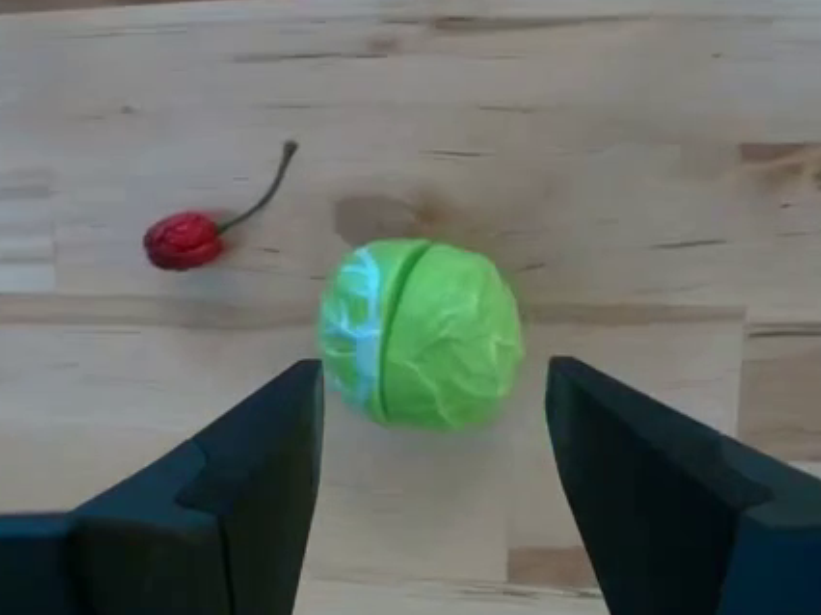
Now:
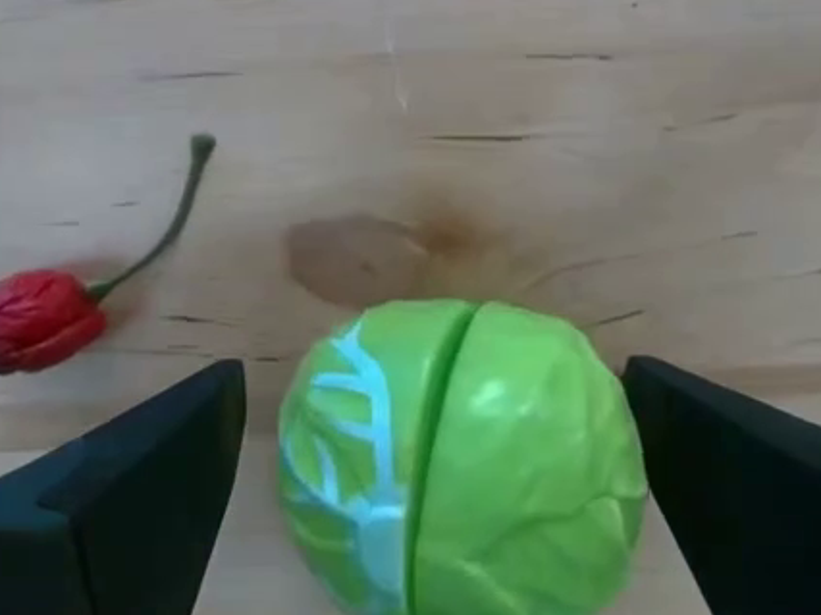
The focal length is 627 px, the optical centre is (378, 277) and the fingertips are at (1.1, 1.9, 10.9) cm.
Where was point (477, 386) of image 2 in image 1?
[423, 277]
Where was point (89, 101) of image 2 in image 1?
[227, 117]
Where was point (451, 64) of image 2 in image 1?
[438, 110]
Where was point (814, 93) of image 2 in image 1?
[647, 140]
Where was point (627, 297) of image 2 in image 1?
[537, 255]
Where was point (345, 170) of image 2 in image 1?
[372, 167]
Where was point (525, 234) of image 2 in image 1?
[476, 211]
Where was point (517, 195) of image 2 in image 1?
[473, 188]
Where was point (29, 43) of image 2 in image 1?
[199, 83]
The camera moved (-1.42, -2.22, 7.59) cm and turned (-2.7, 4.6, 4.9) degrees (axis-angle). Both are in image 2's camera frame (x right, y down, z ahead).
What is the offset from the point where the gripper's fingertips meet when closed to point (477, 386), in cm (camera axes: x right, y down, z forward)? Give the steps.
Match in image 1: (423, 277)
Lens distortion: small
Without the rotation = (423, 277) rotated by (2.7, -4.6, -4.9) degrees = (371, 246)
Parallax in y = 246 - 386 = -140 px
Pixels from centre = 246 - 277 = -31 px
Depth = (focal length * move down - pixels from centre * move ahead) / parallax = (627 * (-2.22) - (-31) * 7.59) / (-140) = (-1391.94 - (-235.29)) / (-140) = -1156.65 / (-140) = 8.3 cm
Right of the camera = (x - centre x) * depth / focal length = (477 - 378) * 8.3 / 627 = 1.3 cm
Down from the camera = (y - centre y) * depth / focal length = (386 - 277) * 8.3 / 627 = 1.4 cm
Offset = (right, down, depth) - fingertips = (1.3, 1.4, 8.3) - (1.1, 1.9, 10.9) = (0.2, -0.5, -2.6) cm
Is that point where the fingertips would close? maybe
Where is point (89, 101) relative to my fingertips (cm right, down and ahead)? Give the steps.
Match in image 1: (227, 117)
Lens distortion: small
Without the rotation = (227, 117) rotated by (2.7, -4.6, -4.9) degrees = (155, 97)
Parallax in x = 155 - 89 = 66 px
Pixels from centre = 155 - 378 = -223 px
Depth = (focal length * move right - pixels from centre * move ahead) / parallax = (627 * (-1.42) - (-223) * 7.59) / 66 = (-890.34 - (-1692.57)) / 66 = 802.23 / 66 = 12.2 cm
Right of the camera = (x - centre x) * depth / focal length = (89 - 378) * 12.2 / 627 = -5.6 cm
Down from the camera = (y - centre y) * depth / focal length = (101 - 277) * 12.2 / 627 = -3.4 cm
Offset = (right, down, depth) - fingertips = (-5.6, -3.4, 12.2) - (1.1, 1.9, 10.9) = (-6.7, -5.3, 1.3) cm
Is that point where the fingertips would close? no
